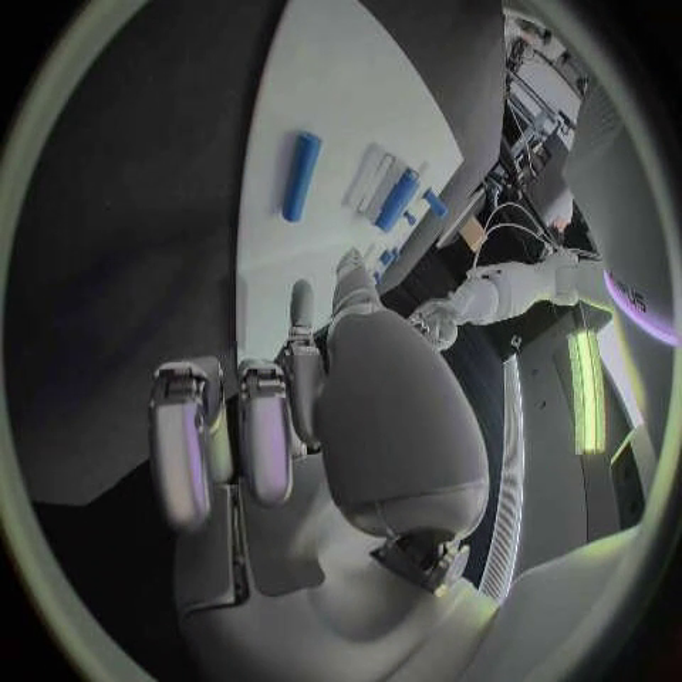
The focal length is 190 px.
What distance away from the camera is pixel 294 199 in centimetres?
11.1

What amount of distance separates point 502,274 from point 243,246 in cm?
50.3

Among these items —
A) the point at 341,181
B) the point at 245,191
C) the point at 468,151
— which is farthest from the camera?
the point at 468,151

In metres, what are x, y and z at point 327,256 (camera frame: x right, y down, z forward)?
(-0.012, -0.083, 0.227)

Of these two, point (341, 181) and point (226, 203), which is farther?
point (341, 181)

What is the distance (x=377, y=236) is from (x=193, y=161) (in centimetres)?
25.6

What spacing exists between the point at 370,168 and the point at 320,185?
51mm

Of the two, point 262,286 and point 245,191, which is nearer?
point 245,191

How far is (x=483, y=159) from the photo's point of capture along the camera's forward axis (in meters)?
0.333

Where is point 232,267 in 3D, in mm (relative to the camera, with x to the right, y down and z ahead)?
(-86, -47, 138)

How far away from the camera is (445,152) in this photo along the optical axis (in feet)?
0.679

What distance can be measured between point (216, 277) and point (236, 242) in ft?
0.102

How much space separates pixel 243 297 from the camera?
168mm

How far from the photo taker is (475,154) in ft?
0.908

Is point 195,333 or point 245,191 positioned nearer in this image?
point 245,191

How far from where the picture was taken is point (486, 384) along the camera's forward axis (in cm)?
171.0

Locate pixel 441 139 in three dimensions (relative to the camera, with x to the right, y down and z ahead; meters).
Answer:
(0.136, -0.210, 0.176)

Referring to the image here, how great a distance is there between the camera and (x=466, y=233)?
64.03 inches

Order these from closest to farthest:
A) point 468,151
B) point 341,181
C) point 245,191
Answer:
1. point 245,191
2. point 341,181
3. point 468,151

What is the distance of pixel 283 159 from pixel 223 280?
0.091 metres

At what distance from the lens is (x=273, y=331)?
0.888 ft

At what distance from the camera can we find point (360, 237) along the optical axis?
247mm

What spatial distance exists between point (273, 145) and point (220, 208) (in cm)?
4.4
